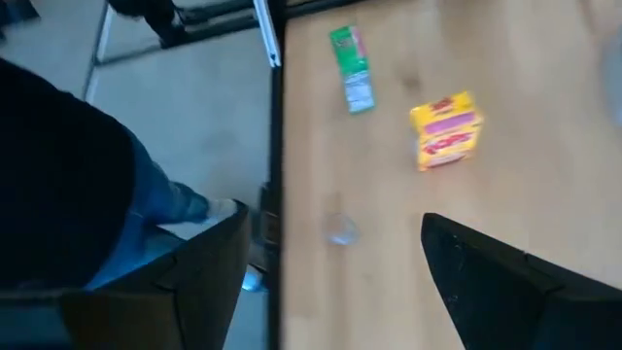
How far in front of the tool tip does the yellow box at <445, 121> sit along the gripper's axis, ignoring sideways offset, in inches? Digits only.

10.1

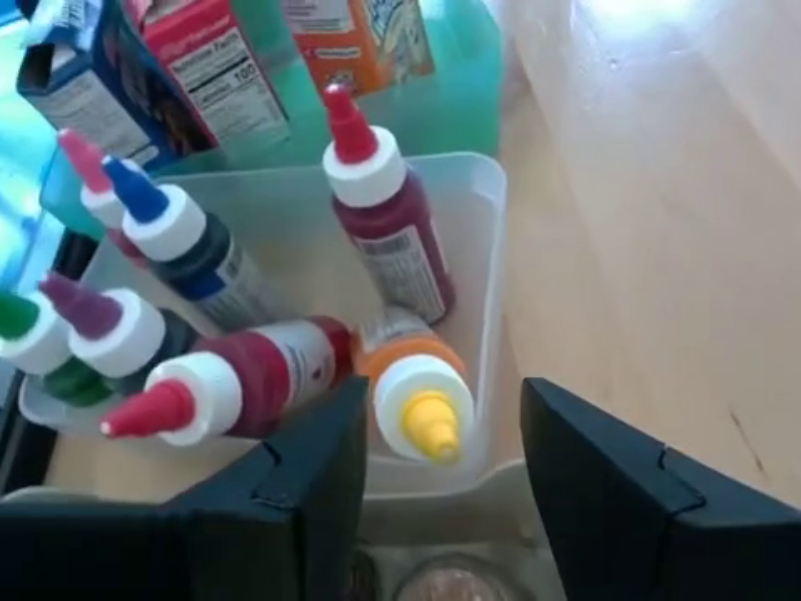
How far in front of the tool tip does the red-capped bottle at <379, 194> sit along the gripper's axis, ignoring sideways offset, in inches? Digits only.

3.6

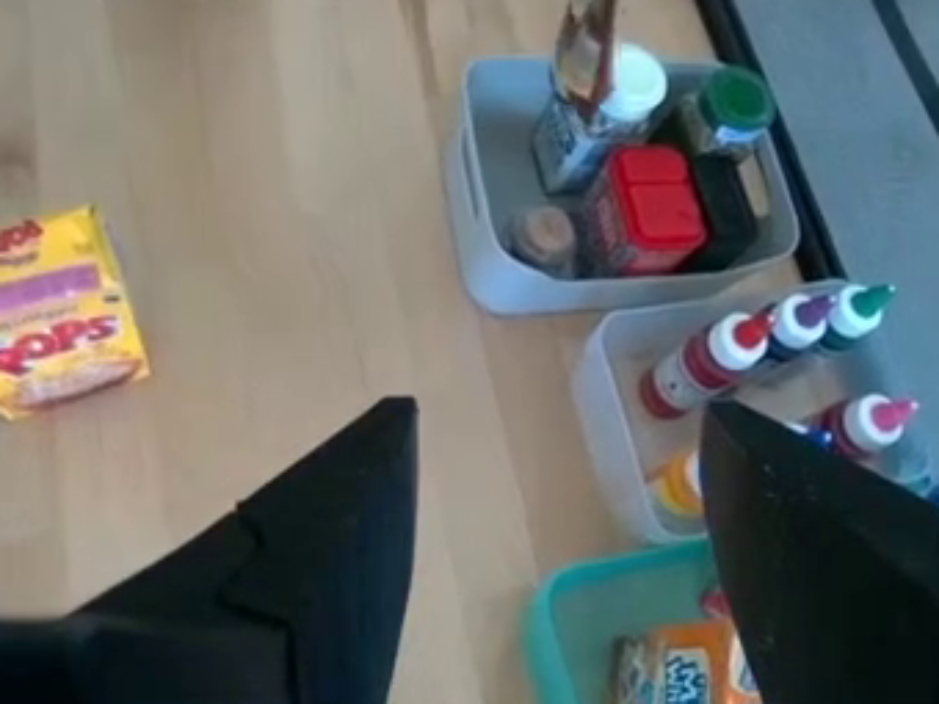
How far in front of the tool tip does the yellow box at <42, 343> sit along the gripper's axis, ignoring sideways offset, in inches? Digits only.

10.2

